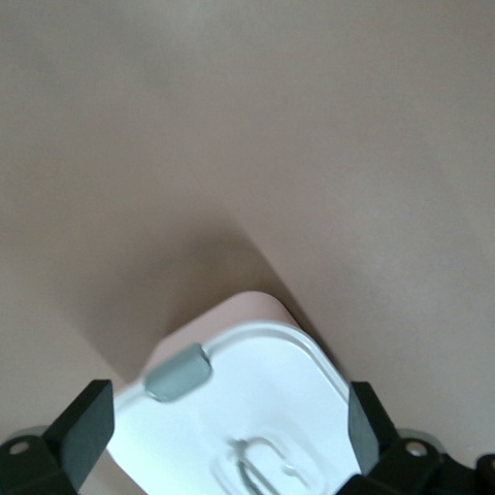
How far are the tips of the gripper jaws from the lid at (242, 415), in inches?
The gap is 9 inches.

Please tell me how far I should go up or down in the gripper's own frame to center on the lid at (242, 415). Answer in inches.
It's 4 inches down in the gripper's frame.

